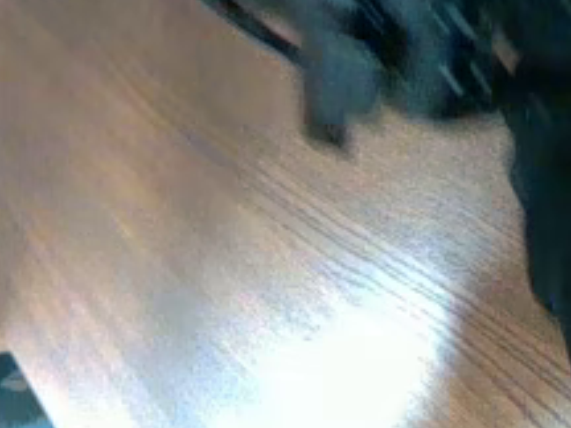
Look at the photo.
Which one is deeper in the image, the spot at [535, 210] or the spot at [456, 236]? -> the spot at [456, 236]
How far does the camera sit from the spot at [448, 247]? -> 37.1 centimeters
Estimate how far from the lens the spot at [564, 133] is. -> 29.0 centimeters
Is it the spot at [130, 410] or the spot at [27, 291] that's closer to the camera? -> the spot at [130, 410]
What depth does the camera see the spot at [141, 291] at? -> 68.0 centimeters
